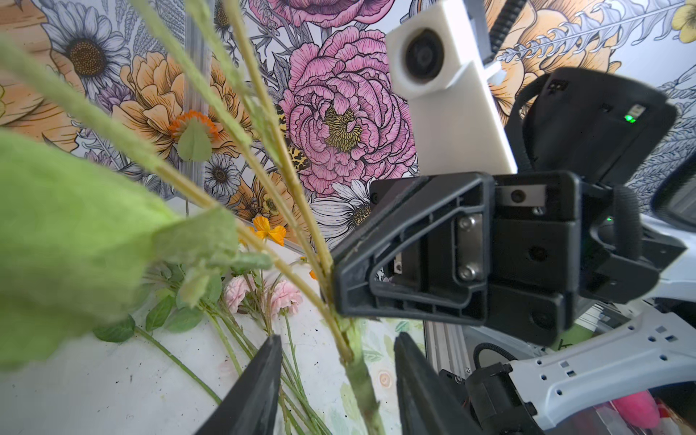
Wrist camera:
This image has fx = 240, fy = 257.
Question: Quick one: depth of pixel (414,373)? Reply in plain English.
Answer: It's 7.3 cm away.

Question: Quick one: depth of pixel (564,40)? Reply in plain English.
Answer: It's 41.0 cm away.

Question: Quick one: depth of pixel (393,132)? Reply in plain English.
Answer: It's 54.2 cm away.

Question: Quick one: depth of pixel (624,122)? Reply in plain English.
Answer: It's 13.4 cm away.

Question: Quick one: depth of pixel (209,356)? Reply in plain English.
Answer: It's 38.3 cm away.

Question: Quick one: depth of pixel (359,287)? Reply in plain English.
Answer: It's 8.5 cm away.

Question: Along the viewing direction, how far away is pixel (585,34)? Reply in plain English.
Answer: I'd estimate 40.0 cm.

